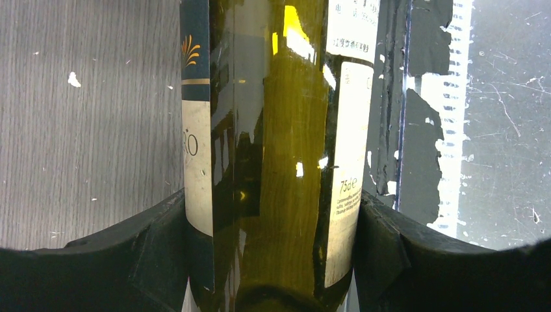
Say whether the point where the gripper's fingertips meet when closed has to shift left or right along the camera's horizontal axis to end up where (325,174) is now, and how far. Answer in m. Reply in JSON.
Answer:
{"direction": "right", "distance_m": 0.018}

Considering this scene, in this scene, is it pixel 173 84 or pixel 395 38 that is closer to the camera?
pixel 173 84

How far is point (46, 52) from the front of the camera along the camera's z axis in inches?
7.35

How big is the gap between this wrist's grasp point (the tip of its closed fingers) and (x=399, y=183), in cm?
14.9

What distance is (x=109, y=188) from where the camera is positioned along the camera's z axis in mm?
196

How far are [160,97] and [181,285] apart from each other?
0.454 ft

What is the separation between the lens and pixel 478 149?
0.868 ft

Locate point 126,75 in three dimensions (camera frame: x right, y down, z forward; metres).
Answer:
(-0.106, -0.059, 0.198)

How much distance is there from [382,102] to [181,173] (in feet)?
0.582

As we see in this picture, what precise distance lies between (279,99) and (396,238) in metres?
0.053

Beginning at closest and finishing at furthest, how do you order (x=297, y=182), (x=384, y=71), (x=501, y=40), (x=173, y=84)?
(x=297, y=182)
(x=173, y=84)
(x=384, y=71)
(x=501, y=40)

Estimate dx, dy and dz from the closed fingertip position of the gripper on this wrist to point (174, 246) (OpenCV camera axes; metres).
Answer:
(-0.036, 0.016, -0.042)

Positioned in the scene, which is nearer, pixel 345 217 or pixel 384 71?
pixel 345 217

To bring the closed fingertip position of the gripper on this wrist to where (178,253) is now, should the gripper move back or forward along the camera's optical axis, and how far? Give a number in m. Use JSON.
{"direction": "back", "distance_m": 0.037}

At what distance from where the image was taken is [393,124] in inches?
9.70

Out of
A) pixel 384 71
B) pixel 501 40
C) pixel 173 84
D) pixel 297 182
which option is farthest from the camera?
pixel 501 40

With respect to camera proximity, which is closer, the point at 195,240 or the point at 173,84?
the point at 195,240

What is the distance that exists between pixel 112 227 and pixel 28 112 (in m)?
0.156

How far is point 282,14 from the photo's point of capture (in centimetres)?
7.8

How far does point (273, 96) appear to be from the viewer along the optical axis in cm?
8.3

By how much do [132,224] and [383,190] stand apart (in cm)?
20.8

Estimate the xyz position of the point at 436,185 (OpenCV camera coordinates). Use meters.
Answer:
(0.147, 0.025, 0.255)

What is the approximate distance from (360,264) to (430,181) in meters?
0.177

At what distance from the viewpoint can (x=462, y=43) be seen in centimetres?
26.0

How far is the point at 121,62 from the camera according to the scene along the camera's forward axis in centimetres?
19.8

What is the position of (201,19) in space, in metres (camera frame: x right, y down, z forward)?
(-0.022, -0.042, 0.084)

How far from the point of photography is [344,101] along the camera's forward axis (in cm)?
8.7
